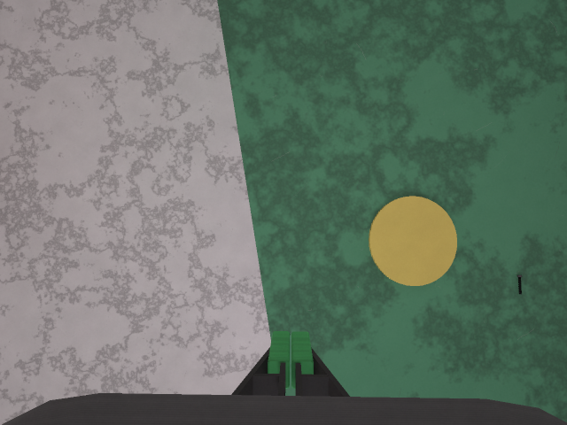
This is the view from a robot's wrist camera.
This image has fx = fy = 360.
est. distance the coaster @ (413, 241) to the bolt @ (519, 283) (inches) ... 4.9
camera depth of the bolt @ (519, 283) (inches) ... 15.1
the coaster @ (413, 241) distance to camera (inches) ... 14.9
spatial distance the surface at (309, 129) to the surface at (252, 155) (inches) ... 2.6
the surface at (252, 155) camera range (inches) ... 14.9
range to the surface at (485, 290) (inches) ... 15.2
